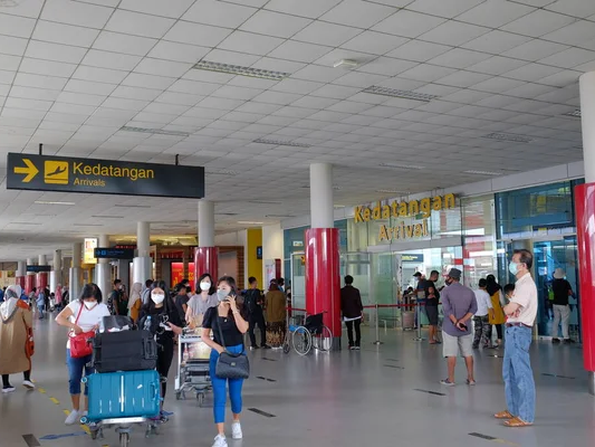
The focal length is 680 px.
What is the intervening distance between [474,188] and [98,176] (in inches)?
409

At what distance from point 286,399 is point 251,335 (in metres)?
6.57

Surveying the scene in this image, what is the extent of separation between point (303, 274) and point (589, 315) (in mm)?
10379

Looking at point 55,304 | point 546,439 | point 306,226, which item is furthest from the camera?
point 55,304

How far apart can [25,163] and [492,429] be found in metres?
8.31

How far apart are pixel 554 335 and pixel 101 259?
22968mm

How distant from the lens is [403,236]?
68.9 ft

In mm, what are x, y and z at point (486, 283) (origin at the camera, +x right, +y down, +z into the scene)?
(3850, 1219, 13893)

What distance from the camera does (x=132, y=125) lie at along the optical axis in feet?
36.4

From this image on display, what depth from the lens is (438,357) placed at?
41.8 feet

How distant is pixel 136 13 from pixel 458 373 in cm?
701

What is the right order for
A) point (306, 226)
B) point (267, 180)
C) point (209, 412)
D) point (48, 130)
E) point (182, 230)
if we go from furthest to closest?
point (182, 230), point (306, 226), point (267, 180), point (48, 130), point (209, 412)

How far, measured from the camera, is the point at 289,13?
6671 mm

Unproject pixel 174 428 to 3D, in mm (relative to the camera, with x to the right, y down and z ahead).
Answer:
(-1224, 2043, 6855)

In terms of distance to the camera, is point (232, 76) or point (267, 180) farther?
point (267, 180)

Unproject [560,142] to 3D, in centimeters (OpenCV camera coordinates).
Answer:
(508, -156, 1311)

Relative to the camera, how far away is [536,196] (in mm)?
16541

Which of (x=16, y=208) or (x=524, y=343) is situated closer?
(x=524, y=343)

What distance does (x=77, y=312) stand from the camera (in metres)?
7.17

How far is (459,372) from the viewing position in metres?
10.5

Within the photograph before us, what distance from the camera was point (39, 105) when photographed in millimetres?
9717

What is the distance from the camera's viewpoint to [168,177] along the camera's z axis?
40.0 ft

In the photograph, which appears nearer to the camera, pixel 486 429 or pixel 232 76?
pixel 486 429
